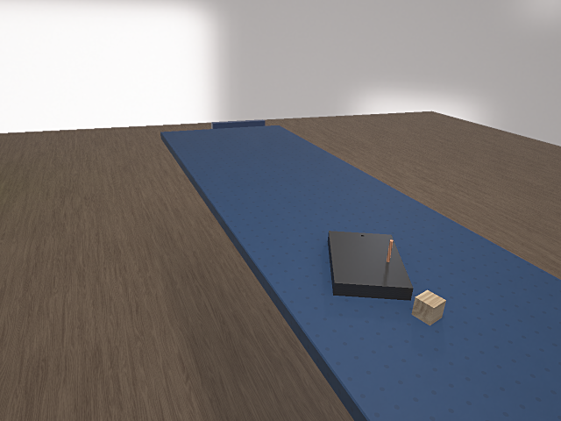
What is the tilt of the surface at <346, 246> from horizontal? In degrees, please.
0 deg
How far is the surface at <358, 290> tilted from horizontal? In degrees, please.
90 deg
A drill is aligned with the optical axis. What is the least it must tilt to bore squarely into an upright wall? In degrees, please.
24 deg
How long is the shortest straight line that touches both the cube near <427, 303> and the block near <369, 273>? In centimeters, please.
2 centimeters
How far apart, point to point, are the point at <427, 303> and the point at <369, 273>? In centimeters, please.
12 centimeters
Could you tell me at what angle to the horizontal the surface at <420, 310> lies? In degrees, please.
90 deg
